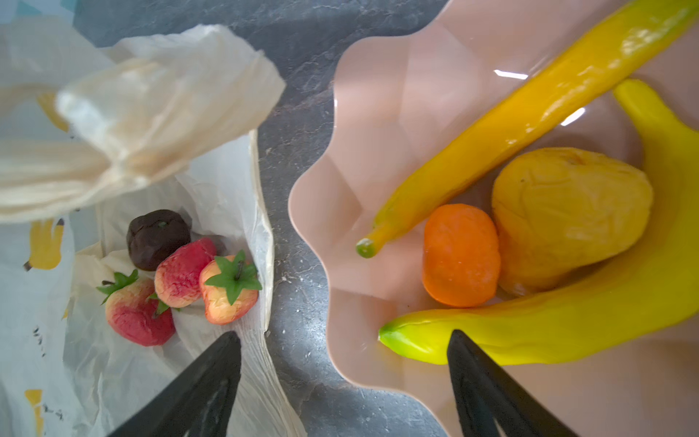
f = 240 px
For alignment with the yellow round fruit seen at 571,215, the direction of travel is right.
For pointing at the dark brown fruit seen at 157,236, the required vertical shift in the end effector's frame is down.
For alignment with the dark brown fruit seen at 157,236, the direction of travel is left.
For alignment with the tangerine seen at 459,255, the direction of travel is right.
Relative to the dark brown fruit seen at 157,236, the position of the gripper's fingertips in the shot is lower.
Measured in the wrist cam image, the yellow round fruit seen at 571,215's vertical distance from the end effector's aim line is 0.04 m up.
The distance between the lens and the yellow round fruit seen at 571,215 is 0.11 m.
